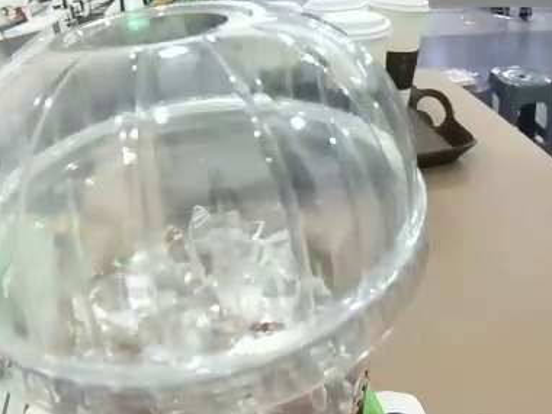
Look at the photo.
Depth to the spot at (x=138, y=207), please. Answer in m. ~0.082 metres
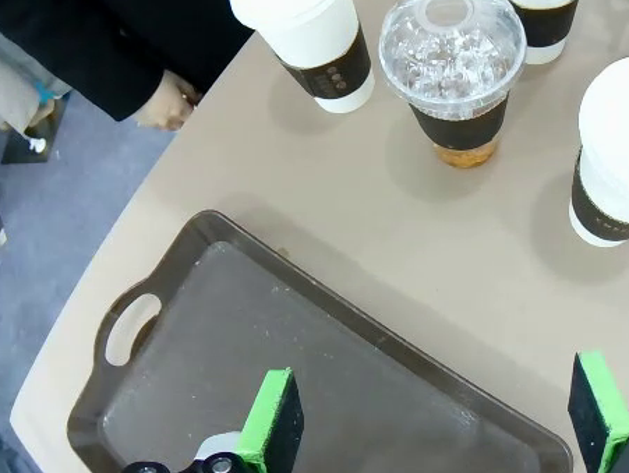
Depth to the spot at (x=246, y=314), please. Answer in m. ~0.445 metres
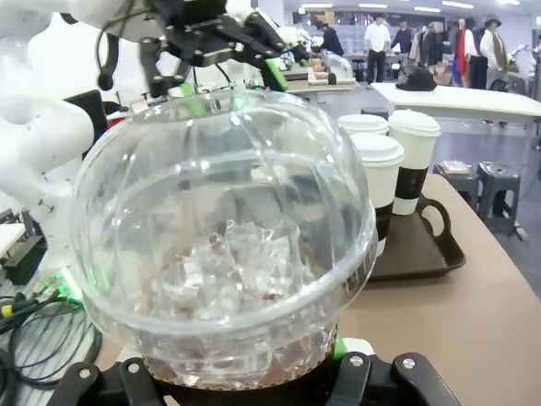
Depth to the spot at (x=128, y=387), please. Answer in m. ~0.081 metres
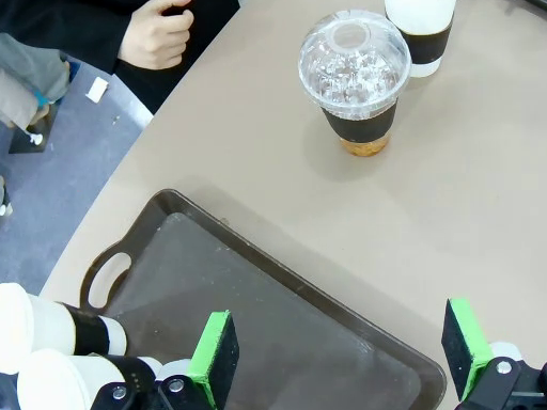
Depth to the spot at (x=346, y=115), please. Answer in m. ~0.300 metres
